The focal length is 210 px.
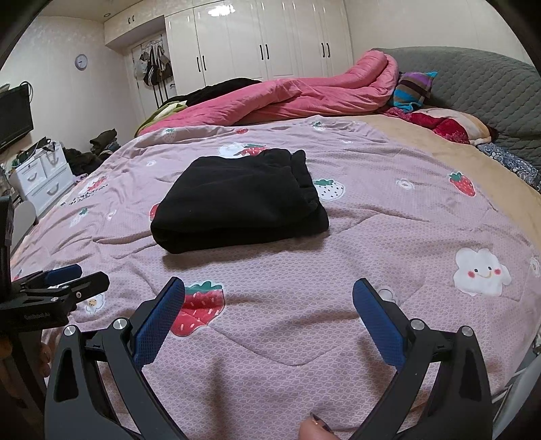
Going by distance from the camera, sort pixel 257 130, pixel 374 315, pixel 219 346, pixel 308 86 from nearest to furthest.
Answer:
pixel 374 315 < pixel 219 346 < pixel 257 130 < pixel 308 86

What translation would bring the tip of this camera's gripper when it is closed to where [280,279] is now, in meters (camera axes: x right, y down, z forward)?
(0.009, 0.015, 0.051)

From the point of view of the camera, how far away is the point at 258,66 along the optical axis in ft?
6.84

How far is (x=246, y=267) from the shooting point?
0.663ft

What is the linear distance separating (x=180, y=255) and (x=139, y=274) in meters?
0.06

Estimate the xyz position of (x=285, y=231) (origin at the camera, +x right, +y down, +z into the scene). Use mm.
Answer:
(18, 10, 223)

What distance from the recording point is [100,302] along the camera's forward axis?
0.17 metres

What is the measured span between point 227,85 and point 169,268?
1138 millimetres

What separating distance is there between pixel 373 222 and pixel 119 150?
0.95 metres

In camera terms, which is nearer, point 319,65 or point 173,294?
point 173,294

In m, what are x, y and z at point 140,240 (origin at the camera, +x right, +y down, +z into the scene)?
(-0.199, 0.028, 0.275)

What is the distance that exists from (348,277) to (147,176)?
1.759 ft

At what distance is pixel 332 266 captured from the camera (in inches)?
7.26

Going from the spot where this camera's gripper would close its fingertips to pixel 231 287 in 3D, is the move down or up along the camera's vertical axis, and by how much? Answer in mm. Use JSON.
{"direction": "down", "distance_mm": 23}

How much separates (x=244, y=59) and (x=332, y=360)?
2874mm

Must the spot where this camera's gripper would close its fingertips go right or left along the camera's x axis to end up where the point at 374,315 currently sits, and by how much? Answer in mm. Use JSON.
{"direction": "right", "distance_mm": 48}

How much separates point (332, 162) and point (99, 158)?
216.9 cm

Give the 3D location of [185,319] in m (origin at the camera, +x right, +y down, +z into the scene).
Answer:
(-0.073, 0.084, 0.156)

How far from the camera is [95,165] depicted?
1368mm

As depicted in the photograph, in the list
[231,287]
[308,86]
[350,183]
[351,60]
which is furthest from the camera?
[351,60]

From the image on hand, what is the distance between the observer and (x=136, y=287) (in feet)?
0.62

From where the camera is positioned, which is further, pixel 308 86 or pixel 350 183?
pixel 308 86

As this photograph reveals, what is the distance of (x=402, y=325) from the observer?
0.06 metres

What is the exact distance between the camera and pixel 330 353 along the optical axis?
4.59 inches

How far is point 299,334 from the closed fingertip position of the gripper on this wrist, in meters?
0.05

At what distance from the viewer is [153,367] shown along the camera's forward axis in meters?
0.11
